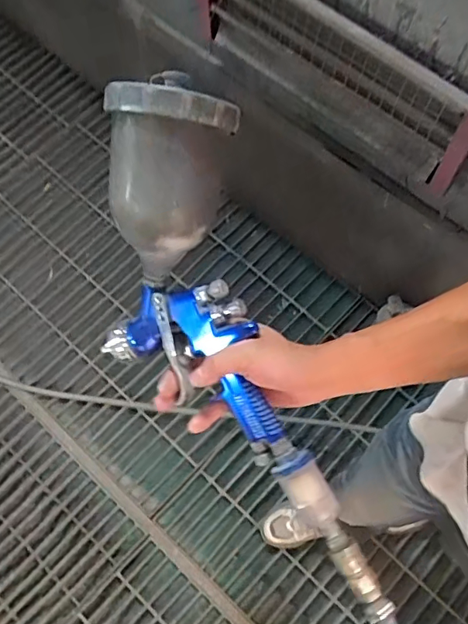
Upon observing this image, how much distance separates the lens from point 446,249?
1.10 meters

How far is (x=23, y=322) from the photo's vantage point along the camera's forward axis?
1.48 meters

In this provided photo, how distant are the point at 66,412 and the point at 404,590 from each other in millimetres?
995

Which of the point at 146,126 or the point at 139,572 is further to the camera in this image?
the point at 139,572

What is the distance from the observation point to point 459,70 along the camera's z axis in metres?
0.85

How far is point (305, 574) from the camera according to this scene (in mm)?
1244

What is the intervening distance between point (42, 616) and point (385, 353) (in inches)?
48.63

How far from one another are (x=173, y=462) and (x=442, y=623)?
78.7 cm

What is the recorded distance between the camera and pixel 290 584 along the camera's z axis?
1.24 metres

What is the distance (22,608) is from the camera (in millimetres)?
1215

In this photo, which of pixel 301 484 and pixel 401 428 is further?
pixel 401 428

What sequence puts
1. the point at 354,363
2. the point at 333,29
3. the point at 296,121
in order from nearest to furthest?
the point at 354,363 < the point at 333,29 < the point at 296,121

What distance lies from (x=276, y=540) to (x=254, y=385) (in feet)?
3.13

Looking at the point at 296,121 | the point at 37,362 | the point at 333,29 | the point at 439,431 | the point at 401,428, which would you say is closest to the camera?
the point at 439,431

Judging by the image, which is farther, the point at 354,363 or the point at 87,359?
the point at 87,359

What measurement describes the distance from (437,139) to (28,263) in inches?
45.87

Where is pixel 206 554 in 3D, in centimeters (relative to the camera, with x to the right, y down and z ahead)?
(-7.1, 62.7, 125.9)

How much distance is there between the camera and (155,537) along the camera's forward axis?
127.3 centimetres

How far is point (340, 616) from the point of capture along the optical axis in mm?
1201

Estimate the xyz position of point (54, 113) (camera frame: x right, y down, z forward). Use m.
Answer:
(-0.566, -0.615, 1.688)

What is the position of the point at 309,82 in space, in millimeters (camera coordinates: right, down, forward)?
(142, -427, 1028)

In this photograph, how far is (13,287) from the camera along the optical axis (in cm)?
152.1

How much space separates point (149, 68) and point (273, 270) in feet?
2.04
